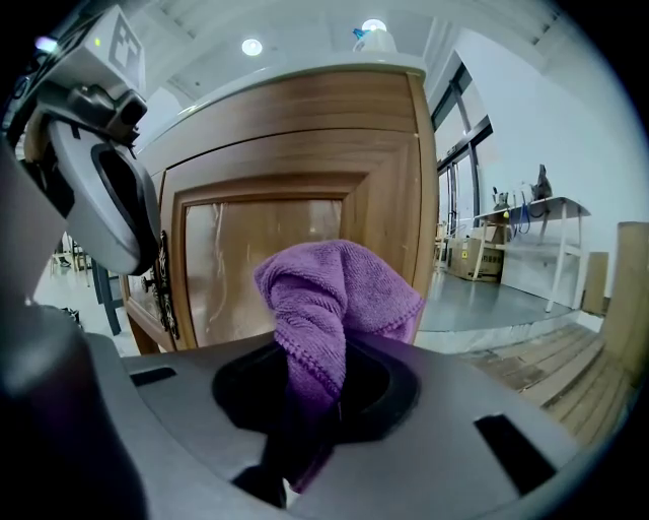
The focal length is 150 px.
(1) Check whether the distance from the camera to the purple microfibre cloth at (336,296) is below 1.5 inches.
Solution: no
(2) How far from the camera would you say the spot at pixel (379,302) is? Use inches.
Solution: 3.5 inches
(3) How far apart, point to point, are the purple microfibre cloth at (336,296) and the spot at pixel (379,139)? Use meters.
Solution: 0.107 meters
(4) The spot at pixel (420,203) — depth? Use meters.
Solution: 0.084 meters
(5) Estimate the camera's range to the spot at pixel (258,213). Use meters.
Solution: 0.114 meters
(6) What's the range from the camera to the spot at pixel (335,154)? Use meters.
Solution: 0.093 meters
